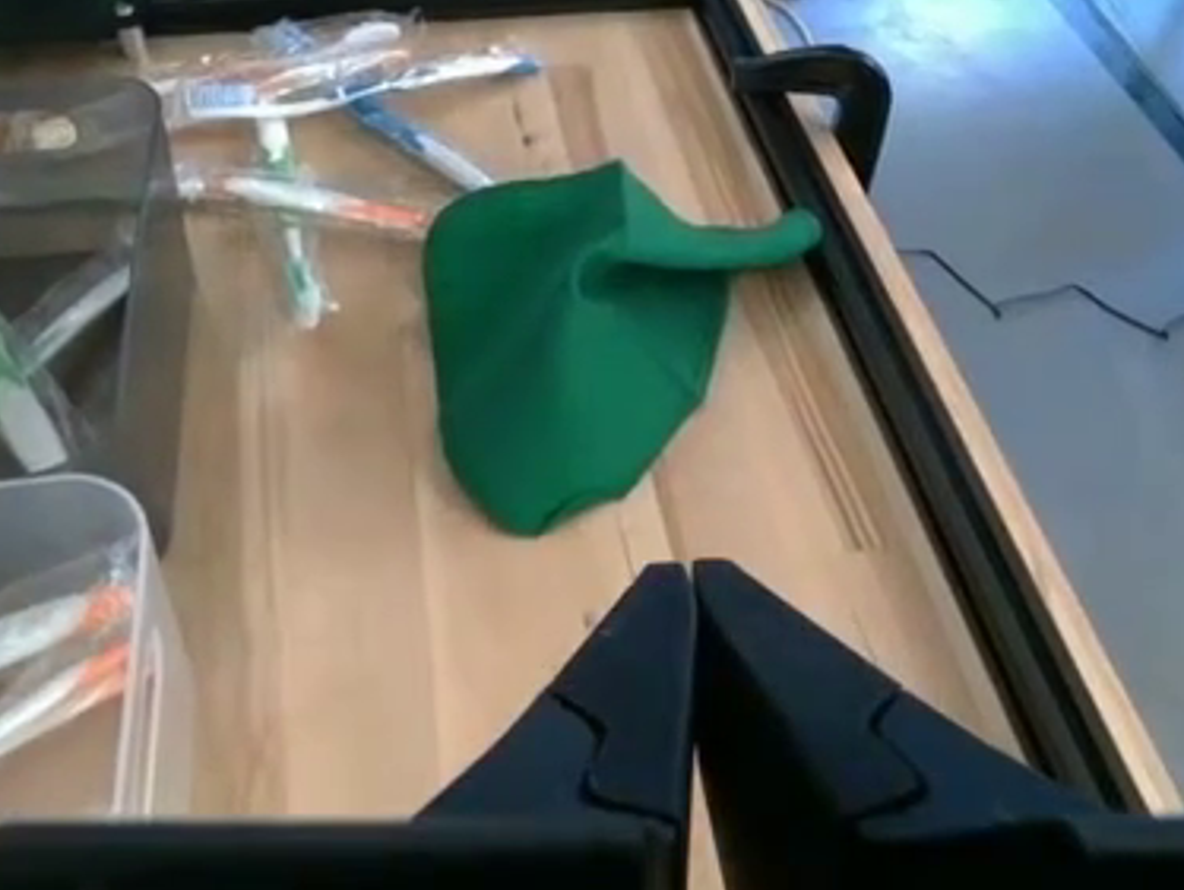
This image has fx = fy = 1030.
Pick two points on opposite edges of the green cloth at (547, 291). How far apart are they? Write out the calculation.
Real size ≈ 14.2 cm
Endpoints: (439, 212), (699, 403)
Apparent size = √((699 − 439)² + (403 − 212)²) = 323 px
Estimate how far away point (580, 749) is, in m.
0.065
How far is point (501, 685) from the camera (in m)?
0.335
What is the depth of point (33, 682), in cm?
28.0
